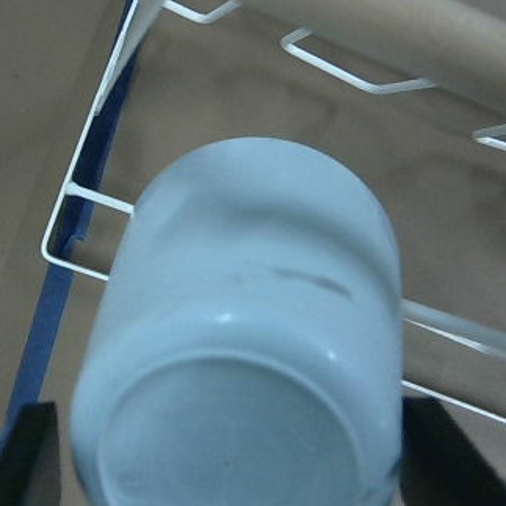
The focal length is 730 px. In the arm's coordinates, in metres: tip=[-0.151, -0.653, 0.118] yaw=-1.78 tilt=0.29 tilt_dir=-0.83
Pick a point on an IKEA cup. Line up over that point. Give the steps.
IKEA cup: pixel (238, 340)
Going straight down, the gripper lands at: (226, 430)
Gap right in the image ≈ -0.008 m
Gap up in the image ≈ 0.025 m
Image right, in the arm's axes = (cos(yaw), sin(yaw)) = (cos(-1.78), sin(-1.78)) = (-0.208, -0.978)
Image up, in the arm's axes = (-sin(yaw), cos(yaw)) = (0.978, -0.208)
Move = gap right · image right + gap up · image up = -0.008 · (-0.208, -0.978) + 0.025 · (0.978, -0.208) = (0.026, 0.003) m
Target = tip + move = (-0.151, -0.653) + (0.026, 0.003) = (-0.125, -0.650) m
Distance to move = √(0.026² + 0.003²) = 0.026 m
Lined up already (within 0.02 m)? 0.026 ≥ 0.02, so no
